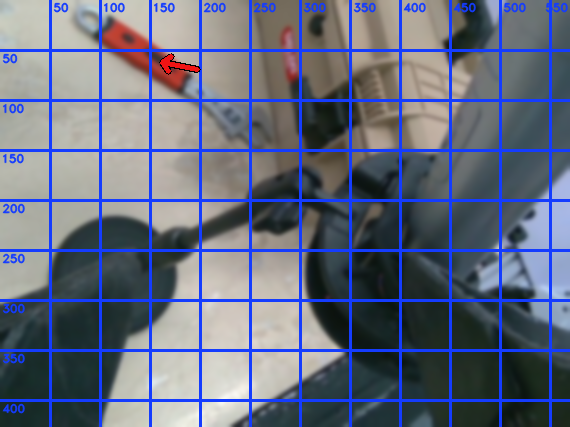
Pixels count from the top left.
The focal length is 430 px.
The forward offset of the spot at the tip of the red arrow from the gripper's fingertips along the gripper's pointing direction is 14 inches.
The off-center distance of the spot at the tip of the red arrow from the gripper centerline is 5 inches left.
